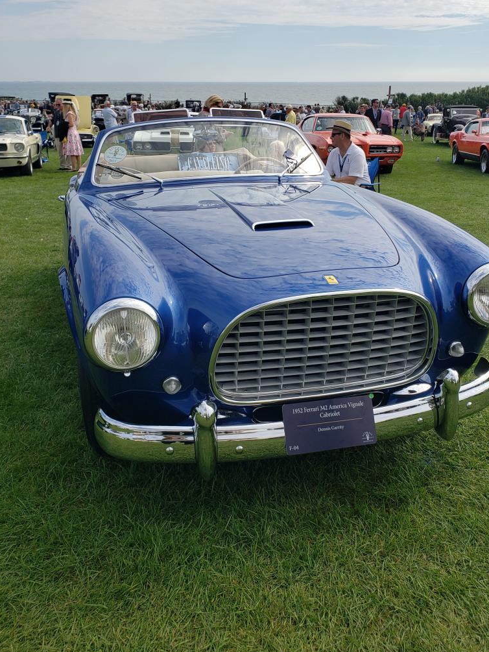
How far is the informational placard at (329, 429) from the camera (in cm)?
247.7
